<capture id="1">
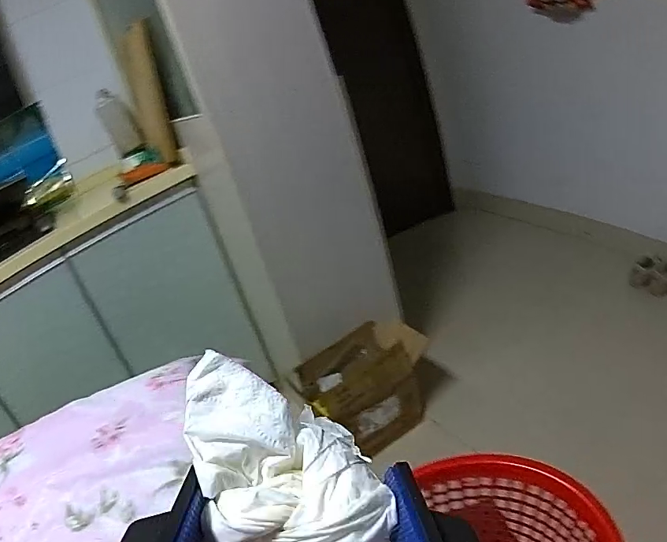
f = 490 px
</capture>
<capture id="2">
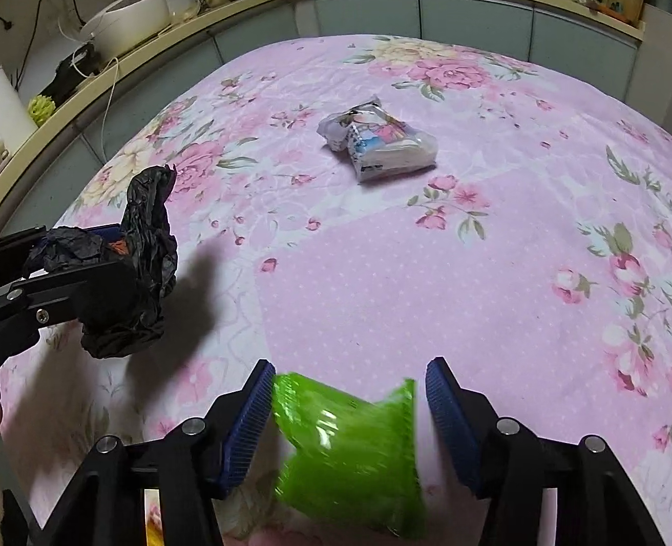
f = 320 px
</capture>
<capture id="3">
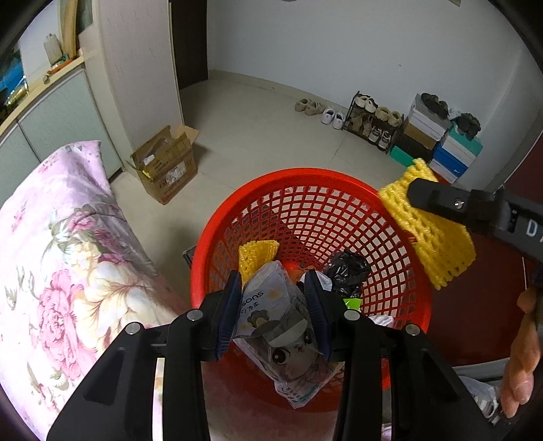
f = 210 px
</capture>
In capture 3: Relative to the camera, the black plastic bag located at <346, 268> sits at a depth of 22.5 centimetres.
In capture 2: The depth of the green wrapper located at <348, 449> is 8.5 centimetres.
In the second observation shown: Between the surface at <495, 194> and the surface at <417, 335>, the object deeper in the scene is the surface at <495, 194>.
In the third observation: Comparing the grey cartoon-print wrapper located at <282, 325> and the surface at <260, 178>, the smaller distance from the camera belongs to the grey cartoon-print wrapper located at <282, 325>.
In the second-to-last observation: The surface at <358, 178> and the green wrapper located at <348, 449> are 15.2 centimetres apart.
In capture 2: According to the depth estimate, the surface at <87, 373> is 14.6 centimetres from the camera.
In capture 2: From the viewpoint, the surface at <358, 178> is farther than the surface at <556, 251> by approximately 4.9 centimetres.
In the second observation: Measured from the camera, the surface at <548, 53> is 65.1 centimetres away.
